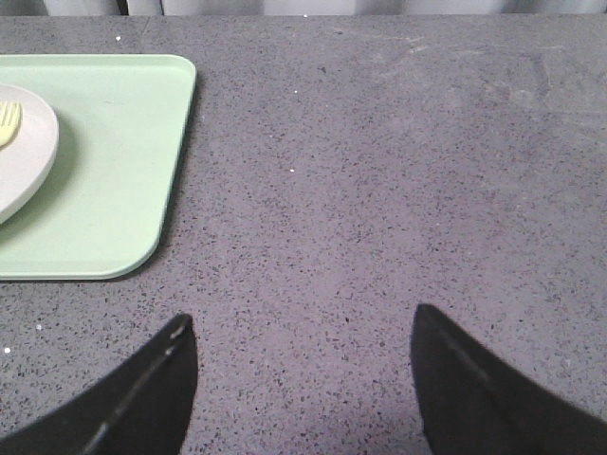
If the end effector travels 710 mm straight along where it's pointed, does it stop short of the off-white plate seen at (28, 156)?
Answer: no
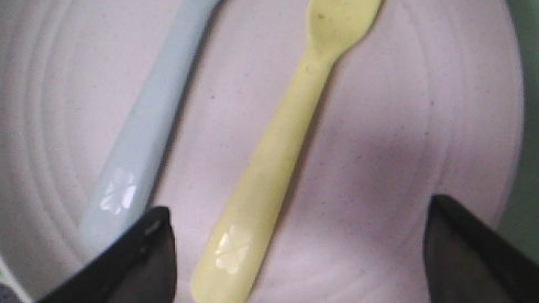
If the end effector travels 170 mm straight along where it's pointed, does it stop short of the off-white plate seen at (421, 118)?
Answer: no
